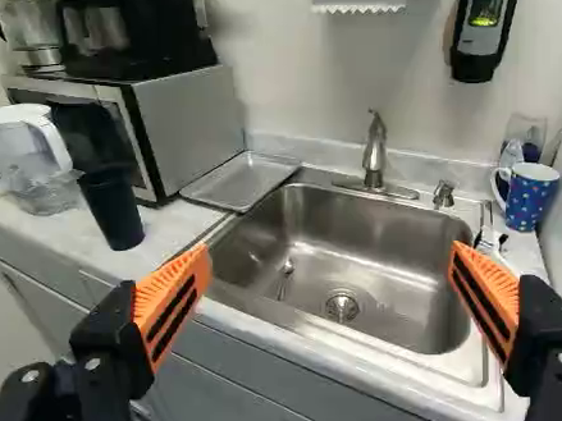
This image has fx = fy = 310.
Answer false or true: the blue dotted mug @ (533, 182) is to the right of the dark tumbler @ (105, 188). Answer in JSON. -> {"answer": "true"}
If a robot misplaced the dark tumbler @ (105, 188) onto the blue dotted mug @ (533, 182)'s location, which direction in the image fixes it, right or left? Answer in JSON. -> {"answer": "left"}
